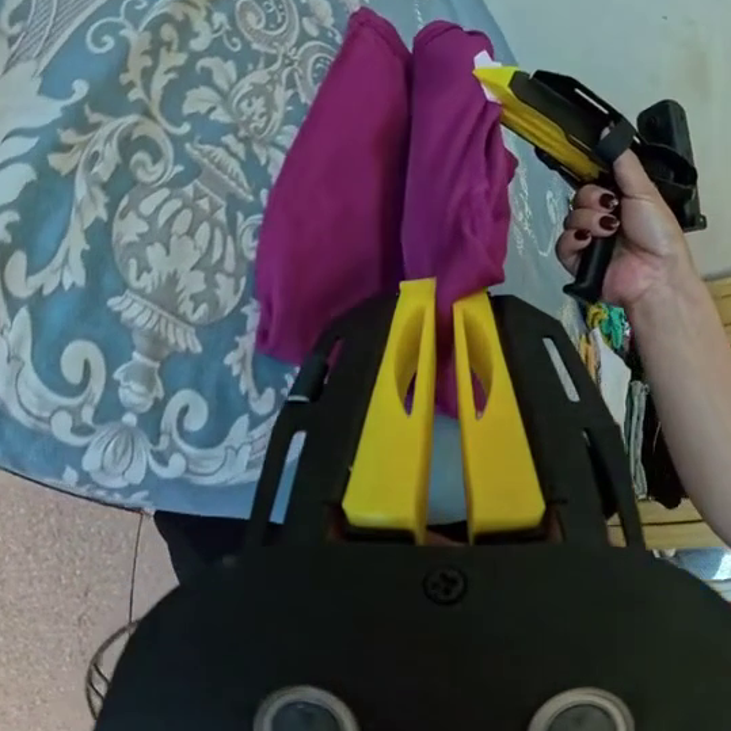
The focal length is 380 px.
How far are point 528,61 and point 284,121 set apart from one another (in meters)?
0.852

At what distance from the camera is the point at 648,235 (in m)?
0.195

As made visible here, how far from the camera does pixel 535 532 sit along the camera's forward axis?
64 millimetres

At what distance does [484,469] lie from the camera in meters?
0.071

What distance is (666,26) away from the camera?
0.432 meters

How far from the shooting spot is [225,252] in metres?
0.171

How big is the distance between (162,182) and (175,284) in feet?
0.151

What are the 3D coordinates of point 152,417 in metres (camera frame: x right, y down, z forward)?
(-0.084, 0.022, 0.142)

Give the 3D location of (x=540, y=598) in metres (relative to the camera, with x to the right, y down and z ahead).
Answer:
(0.024, 0.036, 0.048)

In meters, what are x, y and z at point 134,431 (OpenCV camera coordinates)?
(-0.090, 0.028, 0.137)

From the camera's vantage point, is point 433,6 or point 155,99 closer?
point 155,99

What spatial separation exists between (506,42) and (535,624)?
0.976m

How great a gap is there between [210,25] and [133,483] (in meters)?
0.234

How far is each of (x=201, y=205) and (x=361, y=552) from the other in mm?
163

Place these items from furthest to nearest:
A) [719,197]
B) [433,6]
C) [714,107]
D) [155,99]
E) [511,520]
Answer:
[719,197] → [714,107] → [433,6] → [155,99] → [511,520]

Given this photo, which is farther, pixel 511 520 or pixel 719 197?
pixel 719 197

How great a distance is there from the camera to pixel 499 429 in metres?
0.077

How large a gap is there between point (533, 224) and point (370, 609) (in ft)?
2.233

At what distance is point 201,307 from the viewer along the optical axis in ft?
0.527

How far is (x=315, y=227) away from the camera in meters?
0.201

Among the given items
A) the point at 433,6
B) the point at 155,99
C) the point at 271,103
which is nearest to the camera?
the point at 155,99

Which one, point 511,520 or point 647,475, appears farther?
point 647,475

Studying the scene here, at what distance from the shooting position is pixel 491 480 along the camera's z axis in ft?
0.227
